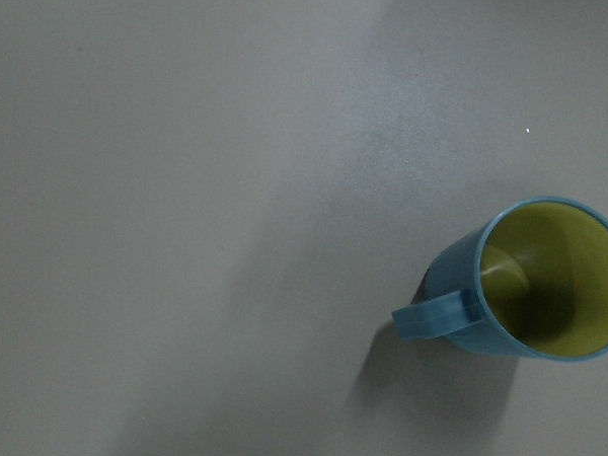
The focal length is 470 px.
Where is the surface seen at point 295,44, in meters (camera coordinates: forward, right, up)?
(0.362, -0.007, 0.143)

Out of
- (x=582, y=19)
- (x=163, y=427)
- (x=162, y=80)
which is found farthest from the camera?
(x=582, y=19)

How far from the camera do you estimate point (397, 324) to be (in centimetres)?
28.7

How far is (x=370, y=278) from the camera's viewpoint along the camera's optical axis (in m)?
0.321

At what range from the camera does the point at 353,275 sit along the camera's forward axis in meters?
0.321

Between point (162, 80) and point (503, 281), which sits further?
point (162, 80)

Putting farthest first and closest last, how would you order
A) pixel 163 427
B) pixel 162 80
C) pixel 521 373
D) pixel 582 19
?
1. pixel 582 19
2. pixel 162 80
3. pixel 521 373
4. pixel 163 427

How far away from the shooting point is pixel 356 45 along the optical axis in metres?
0.364

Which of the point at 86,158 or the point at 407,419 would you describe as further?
the point at 86,158

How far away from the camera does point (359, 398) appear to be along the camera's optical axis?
11.88 inches

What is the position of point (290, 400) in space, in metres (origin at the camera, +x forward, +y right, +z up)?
(0.299, -0.009, -0.110)

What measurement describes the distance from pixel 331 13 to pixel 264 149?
0.419ft

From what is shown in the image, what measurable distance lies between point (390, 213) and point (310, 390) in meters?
0.132

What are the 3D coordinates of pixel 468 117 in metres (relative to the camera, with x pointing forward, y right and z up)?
(0.355, 0.125, 0.084)

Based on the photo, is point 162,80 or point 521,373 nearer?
point 521,373

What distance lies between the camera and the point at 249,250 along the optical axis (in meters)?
0.321

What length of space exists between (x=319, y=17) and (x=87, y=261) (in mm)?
252

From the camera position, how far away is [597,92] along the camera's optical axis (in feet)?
1.201

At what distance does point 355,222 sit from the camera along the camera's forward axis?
33.0cm

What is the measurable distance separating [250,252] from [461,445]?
18.4cm

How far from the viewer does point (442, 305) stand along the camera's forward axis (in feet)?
0.764

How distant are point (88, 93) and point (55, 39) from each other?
0.055 metres

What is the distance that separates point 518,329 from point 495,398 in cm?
4.8
